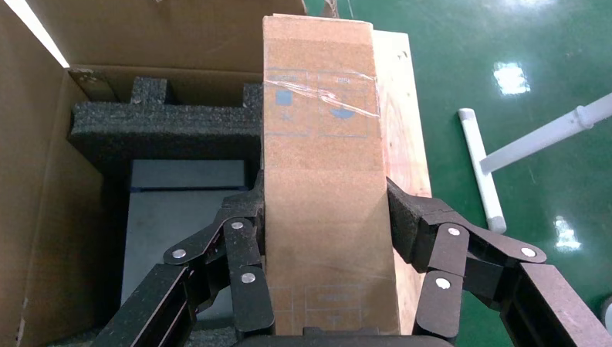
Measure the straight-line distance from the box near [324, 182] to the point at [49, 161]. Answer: 353 mm.
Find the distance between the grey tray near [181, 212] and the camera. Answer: 465 mm.
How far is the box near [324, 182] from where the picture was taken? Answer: 138 mm.
